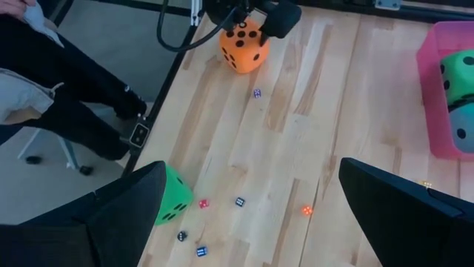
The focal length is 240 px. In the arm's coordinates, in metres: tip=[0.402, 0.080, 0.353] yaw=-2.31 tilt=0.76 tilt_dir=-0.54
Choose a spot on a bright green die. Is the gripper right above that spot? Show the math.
Bright green die: at (176, 199)
Where the gripper would land: (277, 215)
Error right in the image ≈ -0.170 m
Error up in the image ≈ 0.023 m
Image right, in the arm's axes = (cos(yaw), sin(yaw)) = (cos(-2.31), sin(-2.31)) = (-0.674, -0.739)
Image up, in the arm's axes = (-sin(yaw), cos(yaw)) = (0.739, -0.674)
Move = error right * image right + error up * image up = -0.170 * (-0.674, -0.739) + 0.023 * (0.739, -0.674) = (0.132, 0.110) m
Target = tip + move = (0.402, 0.080) + (0.132, 0.110) = (0.534, 0.190) m
Distance to move = sqrt(0.132^2 + 0.110^2) = 0.172 m
Lined up (within 0.02 m)? 0.172 >= 0.02, so no
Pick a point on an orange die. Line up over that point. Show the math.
Orange die: at (244, 53)
Where the gripper would land: (277, 215)
Error right in the image ≈ -0.045 m
Error up in the image ≈ 0.299 m
Image right, in the arm's axes = (cos(yaw), sin(yaw)) = (cos(-2.31), sin(-2.31)) = (-0.674, -0.739)
Image up, in the arm's axes = (-sin(yaw), cos(yaw)) = (0.739, -0.674)
Move = error right * image right + error up * image up = -0.045 * (-0.674, -0.739) + 0.299 * (0.739, -0.674) = (0.251, -0.168) m
Target = tip + move = (0.402, 0.080) + (0.251, -0.168) = (0.653, -0.088) m
Distance to move = sqrt(0.251^2 + (-0.168)^2) = 0.302 m
Lined up already (within 0.02 m)? 0.302 >= 0.02, so no
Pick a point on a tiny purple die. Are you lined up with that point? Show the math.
Tiny purple die: at (257, 93)
Where the gripper would land: (277, 215)
Error right in the image ≈ -0.028 m
Error up in the image ≈ 0.246 m
Image right, in the arm's axes = (cos(yaw), sin(yaw)) = (cos(-2.31), sin(-2.31)) = (-0.674, -0.739)
Image up, in the arm's axes = (-sin(yaw), cos(yaw)) = (0.739, -0.674)
Move = error right * image right + error up * image up = -0.028 * (-0.674, -0.739) + 0.246 * (0.739, -0.674) = (0.201, -0.145) m
Target = tip + move = (0.402, 0.080) + (0.201, -0.145) = (0.603, -0.065) m
Distance to move = sqrt(0.201^2 + (-0.145)^2) = 0.248 m
Lined up (within 0.02 m)? 0.248 >= 0.02, so no
